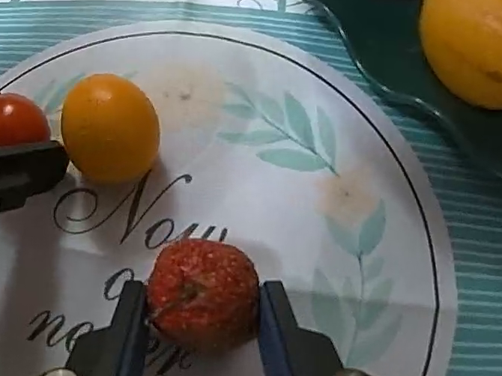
**Question:** If a tracker's offset is estimated x minus true x (rightward positive), and it put the estimate on the rough red lychee when the truth was the yellow citrus, is the offset positive or negative?
**Answer:** negative

**Question:** From the camera's perspective, is 'to the left of the yellow citrus' a wrong description of where the rough red lychee is?
**Answer:** no

**Question:** Which has less clearance from the photo's top edge, the yellow citrus or the rough red lychee?
**Answer:** the yellow citrus

**Question:** If you swept your eyes up from the bottom edge of the picture, which of the yellow citrus or the rough red lychee would you come to first?
**Answer:** the rough red lychee

